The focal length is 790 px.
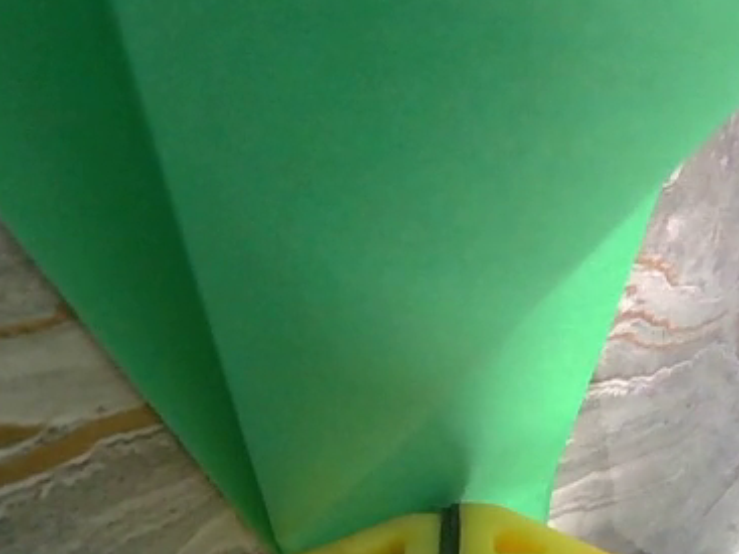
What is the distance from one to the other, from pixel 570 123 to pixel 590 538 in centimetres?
7.8

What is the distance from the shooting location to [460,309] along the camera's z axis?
8.2 centimetres

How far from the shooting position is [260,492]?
7.4 cm

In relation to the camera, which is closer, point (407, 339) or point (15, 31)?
point (15, 31)

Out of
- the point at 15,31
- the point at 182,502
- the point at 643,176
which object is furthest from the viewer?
the point at 643,176

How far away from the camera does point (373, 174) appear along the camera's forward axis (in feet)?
0.222

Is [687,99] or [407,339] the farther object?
[687,99]

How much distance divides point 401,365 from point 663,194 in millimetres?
51

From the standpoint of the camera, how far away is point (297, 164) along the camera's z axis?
63 millimetres

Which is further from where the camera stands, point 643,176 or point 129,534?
point 643,176

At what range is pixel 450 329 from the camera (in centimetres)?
8.2

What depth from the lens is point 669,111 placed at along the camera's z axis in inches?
3.84

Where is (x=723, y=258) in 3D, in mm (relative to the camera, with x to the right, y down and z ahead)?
(60, -3, 130)

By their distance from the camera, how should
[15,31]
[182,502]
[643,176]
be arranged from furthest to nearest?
[643,176] > [182,502] > [15,31]

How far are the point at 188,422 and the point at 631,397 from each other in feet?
0.260

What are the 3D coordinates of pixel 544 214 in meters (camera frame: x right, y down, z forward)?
(0.019, -0.007, 0.085)

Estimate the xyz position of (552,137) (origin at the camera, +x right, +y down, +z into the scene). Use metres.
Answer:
(0.019, -0.015, 0.081)

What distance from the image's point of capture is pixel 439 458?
89 millimetres

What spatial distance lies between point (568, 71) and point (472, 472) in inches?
1.89

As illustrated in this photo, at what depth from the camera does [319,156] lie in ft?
0.208

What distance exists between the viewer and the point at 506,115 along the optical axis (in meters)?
0.075

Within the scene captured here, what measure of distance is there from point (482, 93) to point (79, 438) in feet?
0.145
